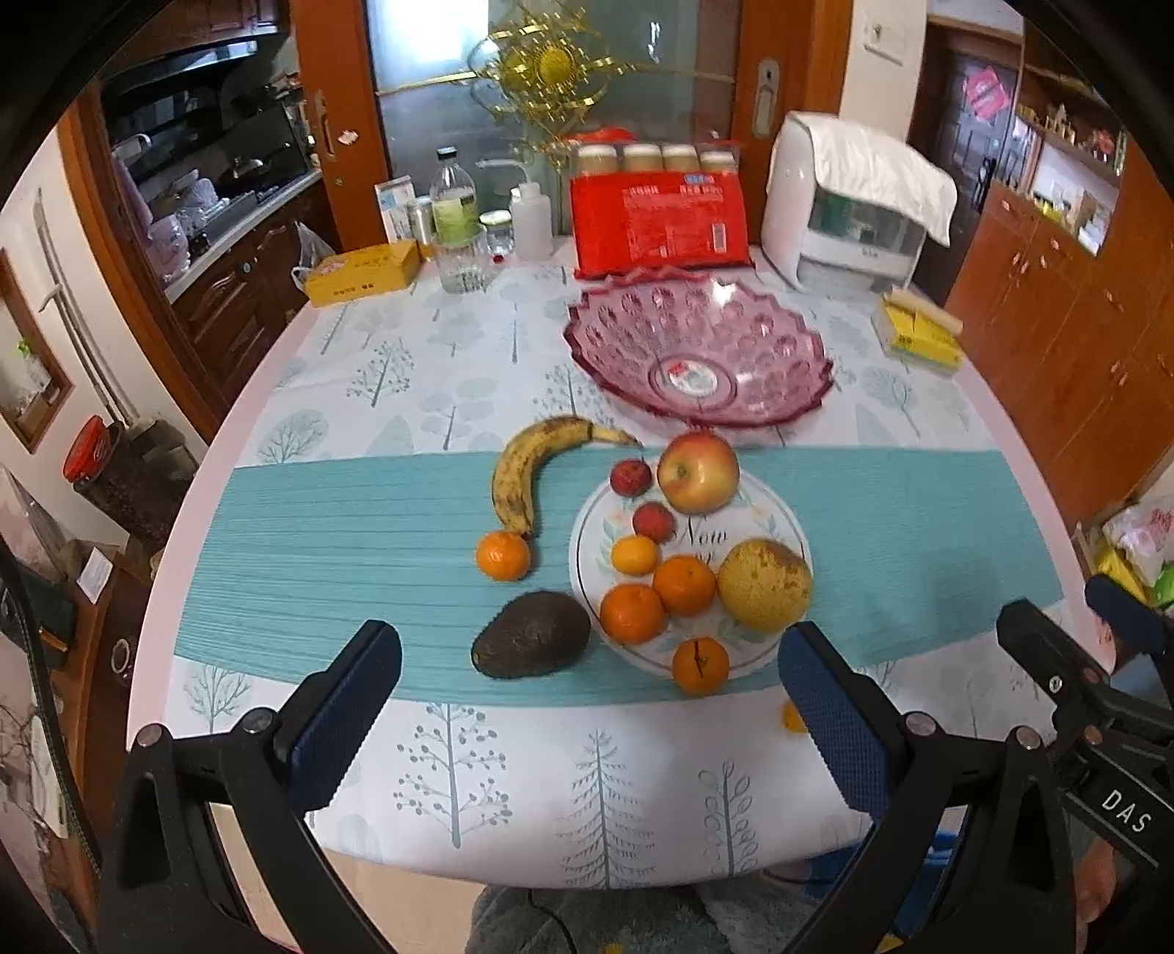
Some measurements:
Operator: Identify the banana and give its position relative to the camera as x, y, z in centimeters, using the axes x right, y down, z forward.
Robot: (-5.8, -0.7, 35.8)
Operator: Camera-frame coordinates of the avocado (x right, y down, z forward), in centimeters?
Robot: (-2.7, 8.2, 26.9)
